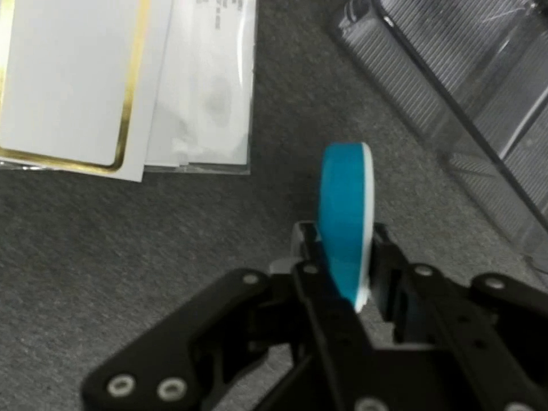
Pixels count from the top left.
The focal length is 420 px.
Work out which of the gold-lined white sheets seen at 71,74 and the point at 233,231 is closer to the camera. The gold-lined white sheets seen at 71,74
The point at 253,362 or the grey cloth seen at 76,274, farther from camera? The grey cloth seen at 76,274
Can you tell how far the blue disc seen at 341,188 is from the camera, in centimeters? 16.2 centimeters
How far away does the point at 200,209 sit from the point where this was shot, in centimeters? 21.5 centimeters
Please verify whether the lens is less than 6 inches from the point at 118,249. No
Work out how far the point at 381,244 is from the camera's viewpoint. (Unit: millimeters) 151 millimeters
